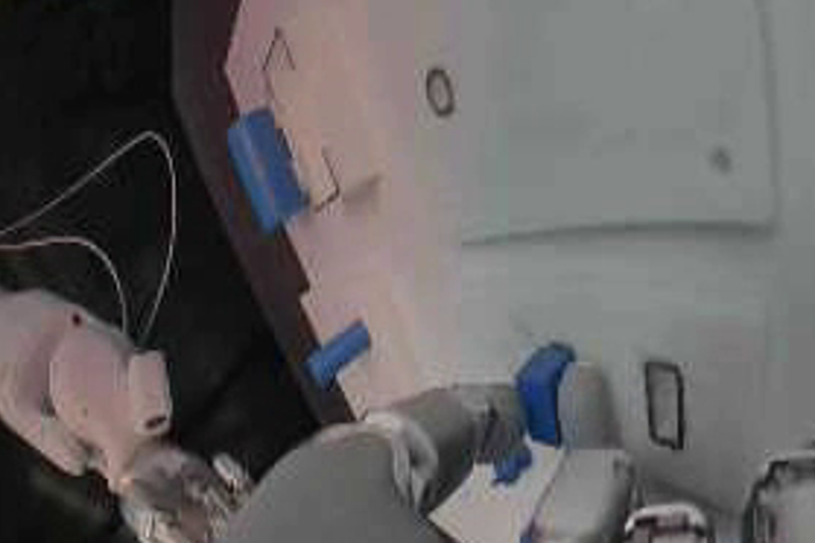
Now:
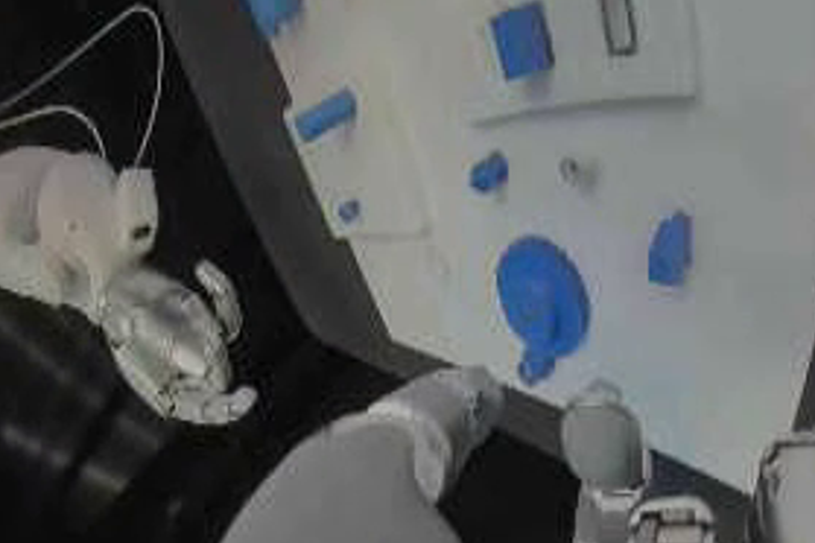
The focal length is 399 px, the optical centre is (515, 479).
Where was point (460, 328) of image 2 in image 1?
[485, 542]
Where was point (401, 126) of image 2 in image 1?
[420, 373]
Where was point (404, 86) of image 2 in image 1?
[421, 340]
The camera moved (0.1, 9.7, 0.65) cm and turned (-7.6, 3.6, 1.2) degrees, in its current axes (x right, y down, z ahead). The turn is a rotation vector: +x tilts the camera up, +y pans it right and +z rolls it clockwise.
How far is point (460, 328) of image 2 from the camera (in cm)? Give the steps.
Match in image 1: (485, 542)
Lens distortion: too large to triangulate
Depth by eye: about 31.2 cm
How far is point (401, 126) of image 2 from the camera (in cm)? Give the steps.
Match in image 1: (420, 373)
Lens distortion: too large to triangulate
Depth by eye: about 20.1 cm
